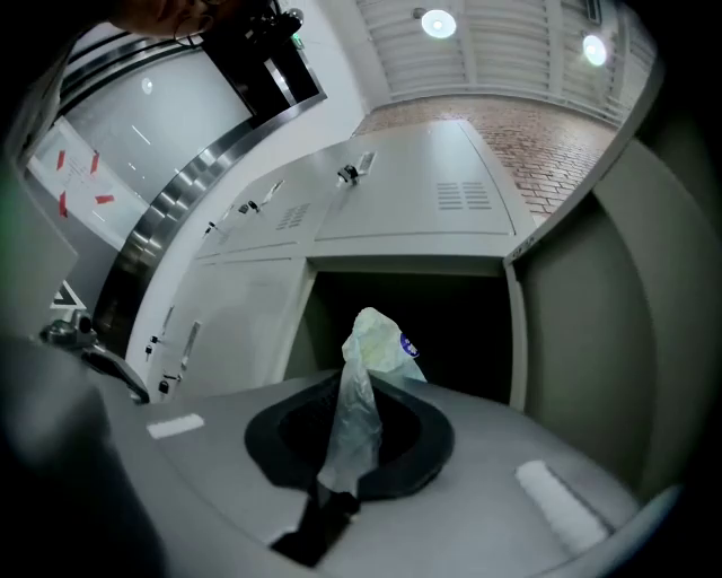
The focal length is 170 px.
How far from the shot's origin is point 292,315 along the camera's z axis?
0.211 meters

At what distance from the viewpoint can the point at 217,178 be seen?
1.726 ft

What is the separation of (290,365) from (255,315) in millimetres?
87

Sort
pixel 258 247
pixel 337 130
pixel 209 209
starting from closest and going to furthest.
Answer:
pixel 258 247 < pixel 209 209 < pixel 337 130

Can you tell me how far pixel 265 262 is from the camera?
26.7cm

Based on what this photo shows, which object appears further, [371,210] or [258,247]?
[258,247]

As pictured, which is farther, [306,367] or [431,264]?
[306,367]

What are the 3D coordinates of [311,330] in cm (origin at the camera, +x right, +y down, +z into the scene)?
(-7.4, 6.7, 25.0)

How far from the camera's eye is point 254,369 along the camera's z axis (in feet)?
0.599

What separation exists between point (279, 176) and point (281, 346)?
0.555 meters

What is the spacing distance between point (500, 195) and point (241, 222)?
571 mm

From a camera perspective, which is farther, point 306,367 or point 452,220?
point 306,367

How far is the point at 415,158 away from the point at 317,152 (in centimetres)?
36.9

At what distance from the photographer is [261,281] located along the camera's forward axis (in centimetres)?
24.9

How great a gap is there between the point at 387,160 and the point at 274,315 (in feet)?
1.106

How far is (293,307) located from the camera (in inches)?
8.41

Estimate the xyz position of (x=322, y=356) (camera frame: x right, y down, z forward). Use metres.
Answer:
(-0.069, 0.124, 0.285)

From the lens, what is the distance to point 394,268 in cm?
19.6

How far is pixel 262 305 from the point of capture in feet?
0.738

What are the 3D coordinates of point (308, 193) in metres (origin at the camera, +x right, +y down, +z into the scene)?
(-0.111, -0.197, 0.328)

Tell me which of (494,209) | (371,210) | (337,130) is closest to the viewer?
(494,209)

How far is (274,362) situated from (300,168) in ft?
1.691

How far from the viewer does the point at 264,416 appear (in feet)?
0.151
